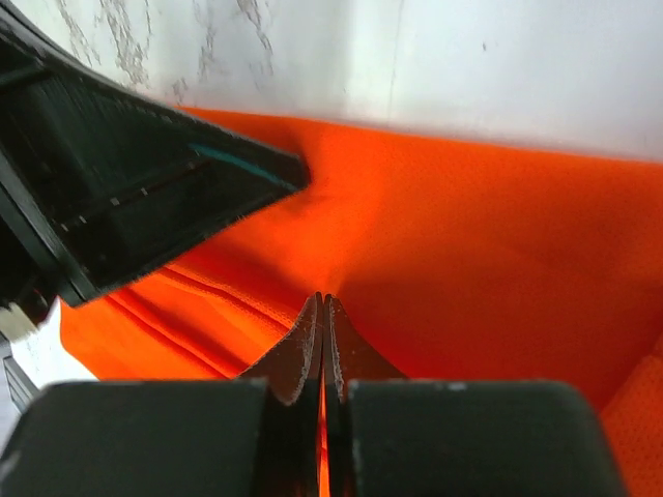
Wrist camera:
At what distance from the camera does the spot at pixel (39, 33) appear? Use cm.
11.1
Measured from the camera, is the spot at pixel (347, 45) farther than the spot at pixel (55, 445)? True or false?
True.
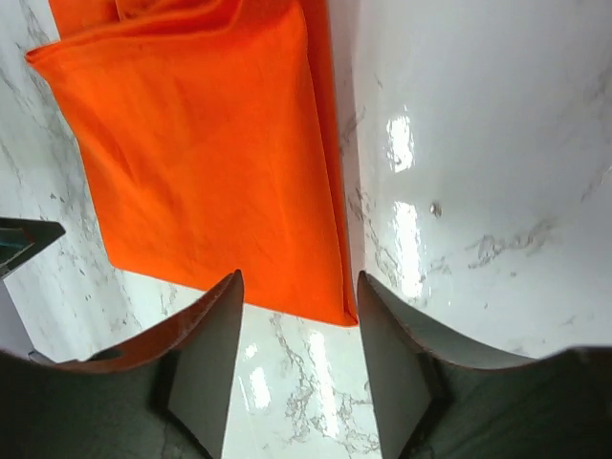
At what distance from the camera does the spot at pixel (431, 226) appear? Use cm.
17.3
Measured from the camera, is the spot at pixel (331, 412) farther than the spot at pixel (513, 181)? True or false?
True.
